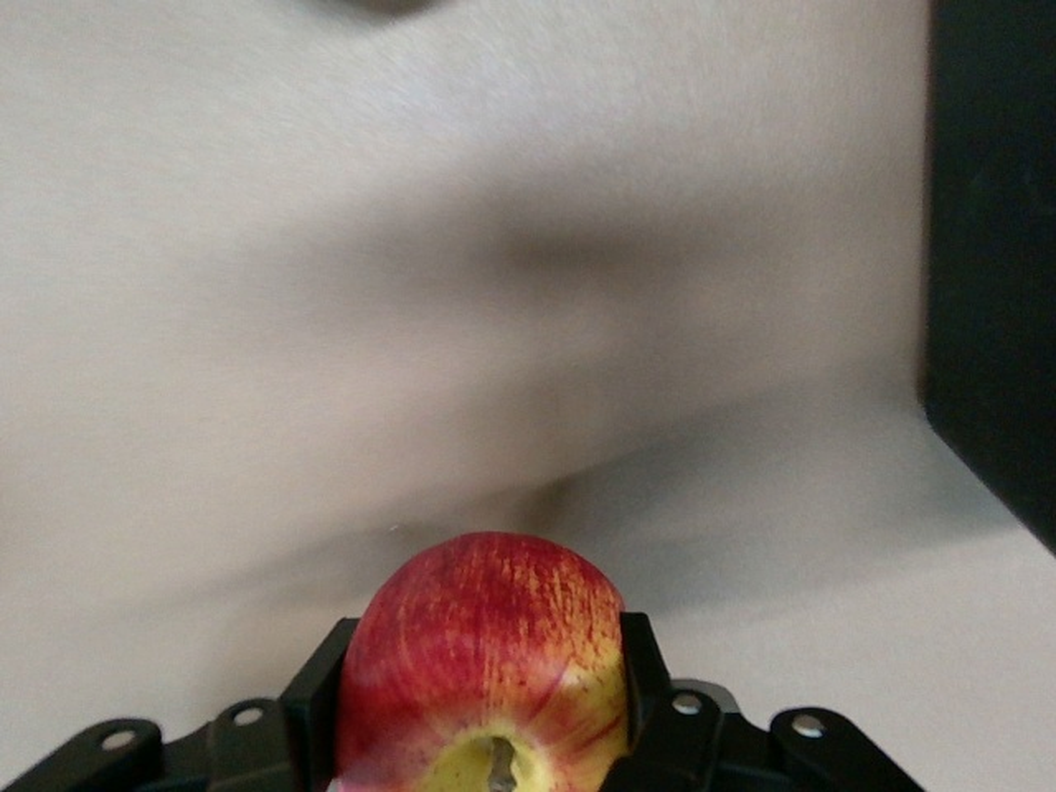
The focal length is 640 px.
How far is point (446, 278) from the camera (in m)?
0.162
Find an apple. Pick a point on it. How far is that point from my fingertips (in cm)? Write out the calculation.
Where the fingertips would meet: at (493, 644), depth ≈ 16.4 cm
Apple: at (485, 683), depth ≈ 13.1 cm
Forward = object depth − fingertip depth = 13.1 − 16.4 = -3.3 cm
Right of the fingertips ≈ 0.1 cm
Down from the fingertips ≈ -0.4 cm
Distance = √(forward² + right² + down²) = √((-3.3)² + 0.1² + (-0.4)²) = 3.3 cm
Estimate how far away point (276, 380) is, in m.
0.173
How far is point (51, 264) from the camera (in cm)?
15.9
